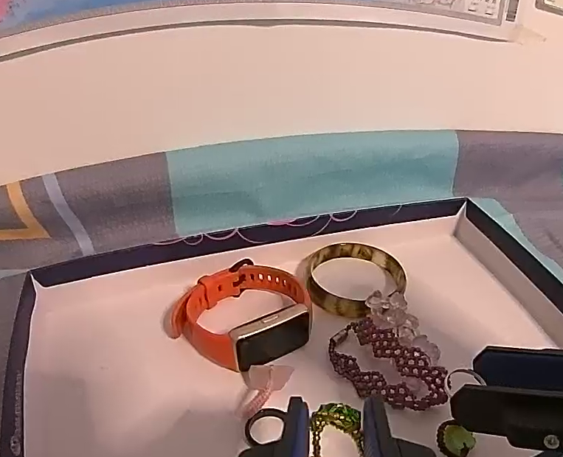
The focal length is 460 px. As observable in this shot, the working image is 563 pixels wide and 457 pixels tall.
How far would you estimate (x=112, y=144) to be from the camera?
0.319 metres

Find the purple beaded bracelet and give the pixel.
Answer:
(388, 373)

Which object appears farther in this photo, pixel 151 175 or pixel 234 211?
pixel 234 211

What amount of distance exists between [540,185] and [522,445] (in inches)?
16.02

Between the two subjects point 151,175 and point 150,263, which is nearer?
point 150,263

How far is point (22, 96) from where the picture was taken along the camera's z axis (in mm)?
277

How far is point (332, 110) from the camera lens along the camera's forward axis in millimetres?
360

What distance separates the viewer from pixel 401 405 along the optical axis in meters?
0.195

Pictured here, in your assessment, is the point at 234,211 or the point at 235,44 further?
the point at 234,211

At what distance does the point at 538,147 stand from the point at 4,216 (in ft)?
1.637

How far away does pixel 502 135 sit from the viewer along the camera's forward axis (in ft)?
1.363

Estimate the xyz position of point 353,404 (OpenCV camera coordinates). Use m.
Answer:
(0.033, 0.082, 0.199)

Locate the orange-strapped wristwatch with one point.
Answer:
(218, 329)

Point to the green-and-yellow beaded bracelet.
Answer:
(333, 417)

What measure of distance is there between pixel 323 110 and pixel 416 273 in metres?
0.155

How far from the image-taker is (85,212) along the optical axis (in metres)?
0.314

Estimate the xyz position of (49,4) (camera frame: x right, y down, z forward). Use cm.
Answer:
(-15.8, -15.5, 25.1)

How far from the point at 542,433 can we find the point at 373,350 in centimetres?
11.2

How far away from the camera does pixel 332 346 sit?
22.6cm

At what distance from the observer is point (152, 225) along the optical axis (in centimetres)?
33.6
